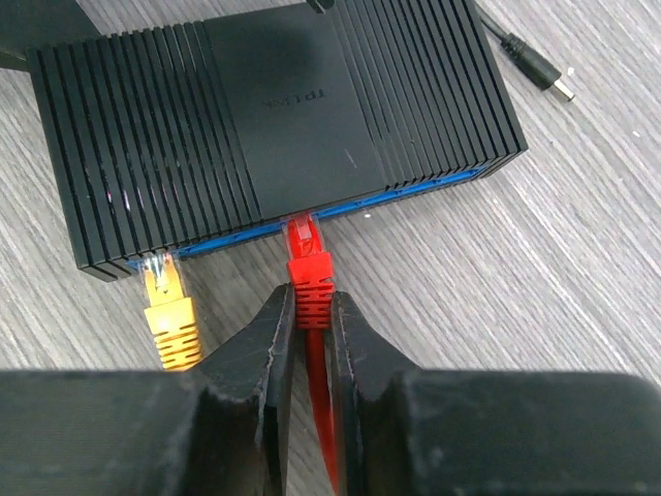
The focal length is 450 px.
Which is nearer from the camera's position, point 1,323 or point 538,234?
point 1,323

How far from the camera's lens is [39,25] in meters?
0.13

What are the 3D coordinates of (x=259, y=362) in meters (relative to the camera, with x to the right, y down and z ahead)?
(-0.013, 0.022, 0.084)

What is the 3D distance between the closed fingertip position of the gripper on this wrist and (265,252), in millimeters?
24

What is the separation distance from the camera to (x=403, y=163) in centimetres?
13.7

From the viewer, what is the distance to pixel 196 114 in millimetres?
131

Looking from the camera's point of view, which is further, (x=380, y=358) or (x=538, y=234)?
(x=538, y=234)

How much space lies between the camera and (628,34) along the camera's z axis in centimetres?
19.1

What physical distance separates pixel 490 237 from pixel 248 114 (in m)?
0.10

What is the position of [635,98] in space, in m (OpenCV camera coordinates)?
(0.126, -0.062, 0.185)

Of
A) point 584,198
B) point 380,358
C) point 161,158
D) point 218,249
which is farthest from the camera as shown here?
point 584,198

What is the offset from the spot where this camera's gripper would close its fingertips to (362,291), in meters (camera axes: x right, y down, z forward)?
(0.017, -0.002, 0.007)

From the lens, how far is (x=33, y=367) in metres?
0.14

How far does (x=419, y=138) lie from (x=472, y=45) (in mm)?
39

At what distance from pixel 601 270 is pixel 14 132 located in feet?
0.72

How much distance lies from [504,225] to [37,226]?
0.17 m

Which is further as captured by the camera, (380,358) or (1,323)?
(1,323)

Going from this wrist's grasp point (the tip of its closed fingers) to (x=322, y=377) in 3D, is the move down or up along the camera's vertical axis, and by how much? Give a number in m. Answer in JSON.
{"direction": "down", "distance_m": 0.021}

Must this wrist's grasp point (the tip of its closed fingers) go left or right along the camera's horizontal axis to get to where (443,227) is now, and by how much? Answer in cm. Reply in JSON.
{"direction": "right", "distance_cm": 4.7}

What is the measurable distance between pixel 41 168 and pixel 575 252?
0.20 meters

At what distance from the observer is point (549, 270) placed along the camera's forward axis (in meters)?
0.17

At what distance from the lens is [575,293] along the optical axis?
0.17 metres

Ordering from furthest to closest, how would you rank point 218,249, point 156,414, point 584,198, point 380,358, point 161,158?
point 584,198, point 218,249, point 161,158, point 380,358, point 156,414

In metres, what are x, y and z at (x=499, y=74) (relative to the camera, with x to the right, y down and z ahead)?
(0.056, -0.057, 0.147)

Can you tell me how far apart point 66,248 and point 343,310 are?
0.10m

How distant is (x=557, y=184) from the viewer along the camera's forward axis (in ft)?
0.57

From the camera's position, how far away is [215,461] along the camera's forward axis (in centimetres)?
4.4
